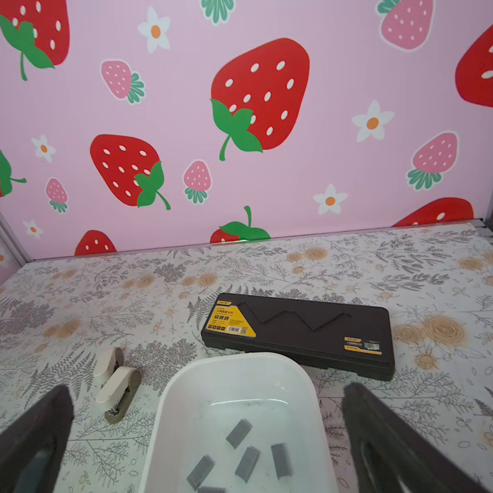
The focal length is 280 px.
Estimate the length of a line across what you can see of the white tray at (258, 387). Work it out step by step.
True span ≈ 16.2 cm
Edge pixels: (154, 425), (322, 425)
Span in the image = 322 - 154 = 168 px
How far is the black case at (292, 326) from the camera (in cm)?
36.8
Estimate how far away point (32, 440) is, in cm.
7.5
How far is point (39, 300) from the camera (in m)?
0.67
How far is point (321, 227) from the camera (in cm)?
61.0
